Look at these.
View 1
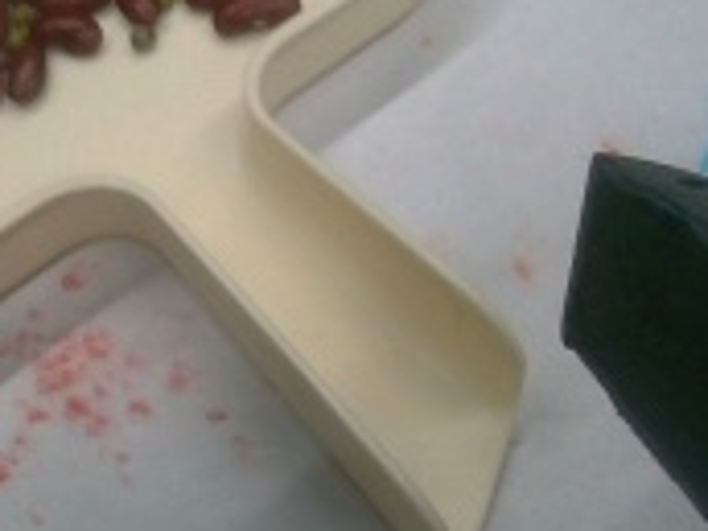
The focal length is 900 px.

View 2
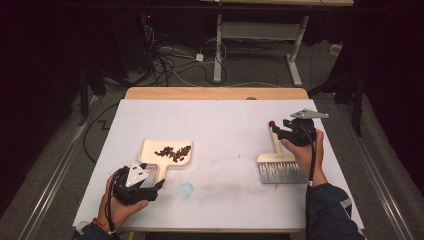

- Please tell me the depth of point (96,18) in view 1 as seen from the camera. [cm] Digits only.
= 18.9
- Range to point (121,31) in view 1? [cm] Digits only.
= 18.7
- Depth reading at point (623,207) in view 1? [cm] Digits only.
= 10.2
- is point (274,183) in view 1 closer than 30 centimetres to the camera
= yes
